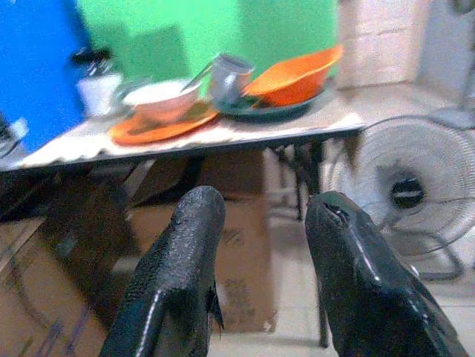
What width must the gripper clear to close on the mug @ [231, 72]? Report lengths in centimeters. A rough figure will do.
Somewhere near 7 centimeters.
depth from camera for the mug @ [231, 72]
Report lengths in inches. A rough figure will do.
23 inches from the camera.
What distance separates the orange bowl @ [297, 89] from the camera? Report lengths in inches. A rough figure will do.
I'd say 21 inches.
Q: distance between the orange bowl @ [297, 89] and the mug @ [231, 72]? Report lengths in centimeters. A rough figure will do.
I get 13 centimeters.
